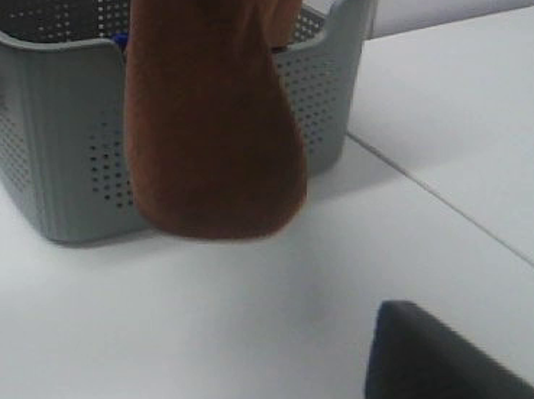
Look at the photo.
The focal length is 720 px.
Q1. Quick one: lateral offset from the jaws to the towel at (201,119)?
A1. Right 0.8 in.

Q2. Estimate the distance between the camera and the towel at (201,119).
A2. Roughly 12.2 in.

